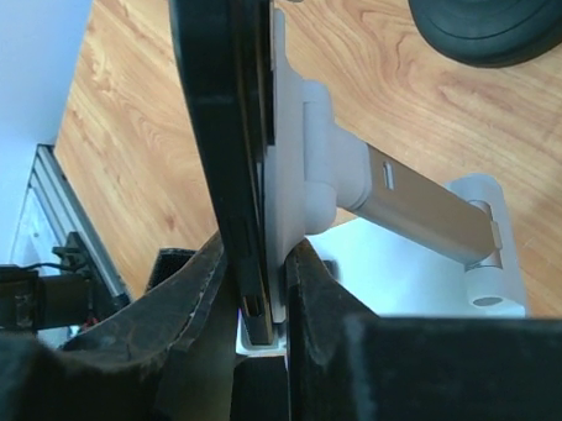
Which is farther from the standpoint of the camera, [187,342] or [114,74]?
[114,74]

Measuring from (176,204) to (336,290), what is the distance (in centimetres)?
44.7

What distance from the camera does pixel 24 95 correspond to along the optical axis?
778mm

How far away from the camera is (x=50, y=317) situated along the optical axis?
61.2cm

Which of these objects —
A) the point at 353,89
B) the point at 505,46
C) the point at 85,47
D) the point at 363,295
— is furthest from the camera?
the point at 85,47

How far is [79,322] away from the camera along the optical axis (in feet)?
2.098

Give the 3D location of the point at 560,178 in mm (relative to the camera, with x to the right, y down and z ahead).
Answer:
(138, -16, 260)

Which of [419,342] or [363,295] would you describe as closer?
[419,342]

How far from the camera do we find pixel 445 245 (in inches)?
6.58

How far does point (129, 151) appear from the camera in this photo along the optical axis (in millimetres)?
611

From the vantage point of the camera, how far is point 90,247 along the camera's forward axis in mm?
682

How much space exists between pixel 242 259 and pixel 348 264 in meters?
0.134

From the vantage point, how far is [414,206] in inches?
6.22

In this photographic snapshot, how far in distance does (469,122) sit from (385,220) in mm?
169

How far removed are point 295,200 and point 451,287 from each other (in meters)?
0.095

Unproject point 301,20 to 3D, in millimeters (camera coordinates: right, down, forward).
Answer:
(16, -145, 396)

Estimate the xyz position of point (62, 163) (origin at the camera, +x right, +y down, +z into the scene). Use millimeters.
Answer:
(-318, -69, 769)

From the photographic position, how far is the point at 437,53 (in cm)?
30.9

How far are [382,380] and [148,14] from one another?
611 millimetres

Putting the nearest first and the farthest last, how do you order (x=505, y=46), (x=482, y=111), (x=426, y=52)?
(x=505, y=46) → (x=482, y=111) → (x=426, y=52)

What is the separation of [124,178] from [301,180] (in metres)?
0.517

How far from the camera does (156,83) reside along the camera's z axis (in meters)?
0.563
